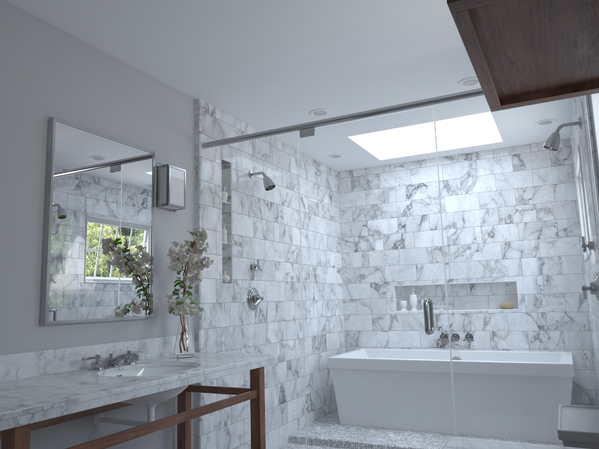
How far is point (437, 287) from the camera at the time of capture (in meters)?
6.74

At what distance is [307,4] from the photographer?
2431 millimetres

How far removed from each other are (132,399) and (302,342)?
410 cm

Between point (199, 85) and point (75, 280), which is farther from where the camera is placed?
point (199, 85)

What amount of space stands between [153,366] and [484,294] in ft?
16.1

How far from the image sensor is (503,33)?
1.11 meters

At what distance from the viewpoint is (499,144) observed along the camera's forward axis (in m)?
7.40

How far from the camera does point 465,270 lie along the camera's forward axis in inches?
261

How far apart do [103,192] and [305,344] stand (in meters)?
4.07

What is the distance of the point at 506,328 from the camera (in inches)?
243

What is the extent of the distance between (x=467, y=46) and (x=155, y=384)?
1.68 m

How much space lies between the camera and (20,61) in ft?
7.78

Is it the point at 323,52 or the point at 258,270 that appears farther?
the point at 258,270

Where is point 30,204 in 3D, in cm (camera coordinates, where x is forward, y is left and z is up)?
(235, 122, 9)

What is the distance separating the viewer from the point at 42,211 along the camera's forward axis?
2407mm

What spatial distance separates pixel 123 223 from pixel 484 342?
4807 mm

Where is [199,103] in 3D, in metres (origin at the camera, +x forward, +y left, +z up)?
(3.51, 0.68, 0.82)

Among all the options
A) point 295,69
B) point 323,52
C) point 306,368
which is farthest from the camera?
point 306,368

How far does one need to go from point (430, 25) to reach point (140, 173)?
1.77m

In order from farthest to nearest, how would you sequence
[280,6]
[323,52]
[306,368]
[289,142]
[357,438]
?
1. [289,142]
2. [306,368]
3. [357,438]
4. [323,52]
5. [280,6]

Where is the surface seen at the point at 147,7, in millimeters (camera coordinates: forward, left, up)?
(2417, 710, 1013)

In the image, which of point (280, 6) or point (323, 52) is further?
point (323, 52)

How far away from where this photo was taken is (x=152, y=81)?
3.17 metres
